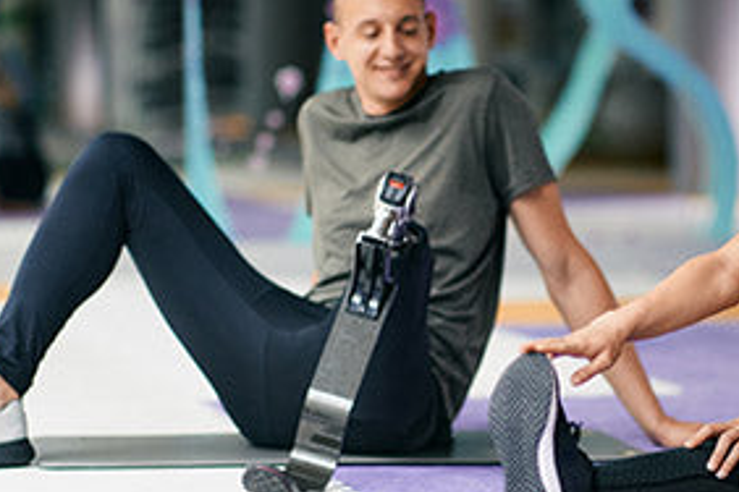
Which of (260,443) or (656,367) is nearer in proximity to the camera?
(260,443)

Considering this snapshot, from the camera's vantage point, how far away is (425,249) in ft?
14.6

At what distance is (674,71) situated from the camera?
38.0 feet

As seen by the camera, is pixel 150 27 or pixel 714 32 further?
pixel 150 27

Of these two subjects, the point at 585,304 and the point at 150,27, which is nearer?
the point at 585,304

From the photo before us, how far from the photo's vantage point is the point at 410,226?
14.1 ft

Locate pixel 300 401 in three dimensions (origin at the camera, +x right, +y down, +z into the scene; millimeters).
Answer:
(-145, 325, 4780)

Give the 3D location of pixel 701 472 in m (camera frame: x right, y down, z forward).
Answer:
(0.58, 0.40, 3.97)

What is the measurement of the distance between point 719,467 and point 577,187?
49.8 feet

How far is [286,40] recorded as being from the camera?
26.3 m

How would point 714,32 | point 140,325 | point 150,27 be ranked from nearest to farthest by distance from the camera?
point 140,325
point 714,32
point 150,27

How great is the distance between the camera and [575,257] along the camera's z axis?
473 centimetres

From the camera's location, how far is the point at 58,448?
5147 millimetres

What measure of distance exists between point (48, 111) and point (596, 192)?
1871 centimetres

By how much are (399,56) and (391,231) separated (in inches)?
23.9

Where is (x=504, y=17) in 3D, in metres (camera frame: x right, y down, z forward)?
(1.73, -2.94, 29.49)

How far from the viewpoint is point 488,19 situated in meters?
18.1

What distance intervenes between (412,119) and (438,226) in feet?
0.78

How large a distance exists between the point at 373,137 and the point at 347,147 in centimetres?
6

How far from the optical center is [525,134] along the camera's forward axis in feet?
15.8

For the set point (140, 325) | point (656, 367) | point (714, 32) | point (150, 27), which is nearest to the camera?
point (656, 367)

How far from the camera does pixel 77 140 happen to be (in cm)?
2967

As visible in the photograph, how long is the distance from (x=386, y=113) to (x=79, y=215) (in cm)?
69
